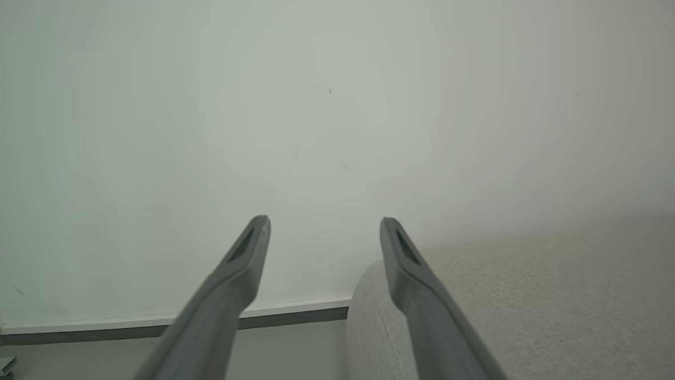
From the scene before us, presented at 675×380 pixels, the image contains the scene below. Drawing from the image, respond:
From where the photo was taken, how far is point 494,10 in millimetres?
569

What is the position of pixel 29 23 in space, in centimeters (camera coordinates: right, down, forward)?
(-60.5, -33.1, 50.6)

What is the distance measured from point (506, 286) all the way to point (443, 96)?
16.69 inches

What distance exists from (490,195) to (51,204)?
1051mm

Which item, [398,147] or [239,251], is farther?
[398,147]

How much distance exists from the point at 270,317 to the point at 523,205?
72.6 centimetres

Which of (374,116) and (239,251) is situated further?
(374,116)

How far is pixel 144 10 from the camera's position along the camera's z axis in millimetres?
522

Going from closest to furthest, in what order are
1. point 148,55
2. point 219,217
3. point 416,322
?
point 416,322, point 148,55, point 219,217

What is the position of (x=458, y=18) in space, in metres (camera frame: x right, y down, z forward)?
(0.237, -0.338, 0.570)

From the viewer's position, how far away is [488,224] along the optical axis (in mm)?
716

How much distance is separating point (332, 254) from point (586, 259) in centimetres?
49.6

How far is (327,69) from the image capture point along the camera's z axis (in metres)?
0.581

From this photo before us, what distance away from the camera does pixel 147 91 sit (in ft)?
1.849

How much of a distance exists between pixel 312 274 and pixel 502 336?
20.31 inches

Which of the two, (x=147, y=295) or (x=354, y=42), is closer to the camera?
(x=354, y=42)

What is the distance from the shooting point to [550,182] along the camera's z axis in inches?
27.25

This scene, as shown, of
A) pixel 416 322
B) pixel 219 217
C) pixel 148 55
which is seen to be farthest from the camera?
pixel 219 217

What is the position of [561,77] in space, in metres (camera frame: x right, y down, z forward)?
(0.484, -0.243, 0.618)

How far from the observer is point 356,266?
723 mm

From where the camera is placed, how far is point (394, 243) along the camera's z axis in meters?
0.093

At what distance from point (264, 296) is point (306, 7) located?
26.53 inches

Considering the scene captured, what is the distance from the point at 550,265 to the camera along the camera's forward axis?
34.8 centimetres
